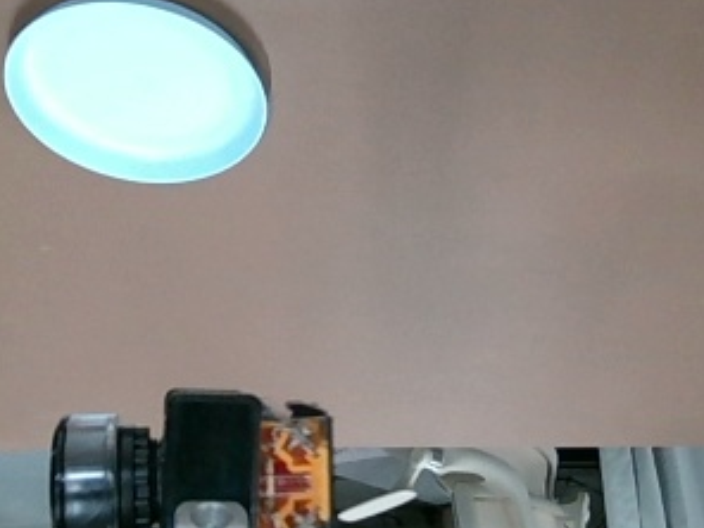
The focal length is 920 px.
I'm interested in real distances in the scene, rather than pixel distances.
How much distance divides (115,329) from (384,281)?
30.2 cm

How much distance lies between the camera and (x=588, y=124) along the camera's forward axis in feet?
2.370

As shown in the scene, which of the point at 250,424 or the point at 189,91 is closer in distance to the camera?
the point at 250,424

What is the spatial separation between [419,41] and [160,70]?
0.611 ft

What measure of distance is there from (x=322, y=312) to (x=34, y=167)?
332mm

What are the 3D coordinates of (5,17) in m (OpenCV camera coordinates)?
(-0.233, -0.166, 0.633)

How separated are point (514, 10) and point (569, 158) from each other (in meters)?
0.169

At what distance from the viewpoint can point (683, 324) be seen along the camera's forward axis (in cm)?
98.9

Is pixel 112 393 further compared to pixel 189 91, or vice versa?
pixel 112 393

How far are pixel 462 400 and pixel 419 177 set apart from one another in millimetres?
453

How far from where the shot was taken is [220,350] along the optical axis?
40.73 inches

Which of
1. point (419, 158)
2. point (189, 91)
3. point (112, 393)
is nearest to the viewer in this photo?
point (189, 91)

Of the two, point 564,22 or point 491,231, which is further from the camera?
point 491,231

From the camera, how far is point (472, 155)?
2.472 feet

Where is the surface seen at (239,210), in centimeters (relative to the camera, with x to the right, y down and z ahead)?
(-9.9, -4.6, 81.7)

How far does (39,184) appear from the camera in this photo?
2.575ft

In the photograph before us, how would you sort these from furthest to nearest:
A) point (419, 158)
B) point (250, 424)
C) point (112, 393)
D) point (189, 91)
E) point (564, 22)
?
point (112, 393) → point (419, 158) → point (189, 91) → point (564, 22) → point (250, 424)

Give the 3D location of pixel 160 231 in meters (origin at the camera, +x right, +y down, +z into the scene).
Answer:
(-0.173, -0.028, 0.842)

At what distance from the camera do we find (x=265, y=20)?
25.02 inches

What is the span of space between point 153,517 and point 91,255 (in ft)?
1.865

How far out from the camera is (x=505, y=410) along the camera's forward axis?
3.867 ft

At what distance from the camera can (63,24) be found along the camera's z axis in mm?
631

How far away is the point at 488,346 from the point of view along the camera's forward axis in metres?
1.031
